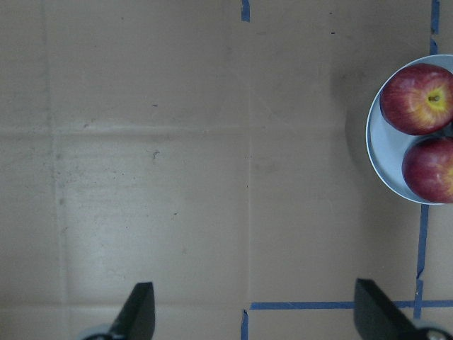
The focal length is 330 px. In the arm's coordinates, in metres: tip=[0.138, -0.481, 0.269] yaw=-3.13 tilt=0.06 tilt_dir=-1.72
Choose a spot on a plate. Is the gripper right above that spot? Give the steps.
Plate: at (387, 144)
Spot straight below the gripper: (237, 205)
Error right in the image: about 0.191 m
Error up in the image: about 0.076 m
Image right, in the arm's axes = (cos(yaw), sin(yaw)) = (cos(-3.13), sin(-3.13)) = (-1.000, -0.012)
Image up, in the arm's axes = (-sin(yaw), cos(yaw)) = (0.012, -1.000)
Move = error right * image right + error up * image up = 0.191 * (-1.000, -0.012) + 0.076 * (0.012, -1.000) = (-0.190, -0.078) m
Target = tip + move = (0.138, -0.481) + (-0.190, -0.078) = (-0.052, -0.559) m
Distance to move = sqrt((-0.190)^2 + (-0.078)^2) = 0.205 m
Lined up (within 0.02 m)? 0.205 >= 0.02, so no
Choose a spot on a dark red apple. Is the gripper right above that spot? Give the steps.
Dark red apple: at (415, 100)
Spot straight below the gripper: (237, 205)
Error right in the image: about 0.191 m
Error up in the image: about 0.121 m
Image right, in the arm's axes = (cos(yaw), sin(yaw)) = (cos(-3.13), sin(-3.13)) = (-1.000, -0.012)
Image up, in the arm's axes = (-sin(yaw), cos(yaw)) = (0.012, -1.000)
Move = error right * image right + error up * image up = 0.191 * (-1.000, -0.012) + 0.121 * (0.012, -1.000) = (-0.190, -0.123) m
Target = tip + move = (0.138, -0.481) + (-0.190, -0.123) = (-0.052, -0.604) m
Distance to move = sqrt((-0.190)^2 + (-0.123)^2) = 0.226 m
Lined up (within 0.02 m)? 0.226 >= 0.02, so no
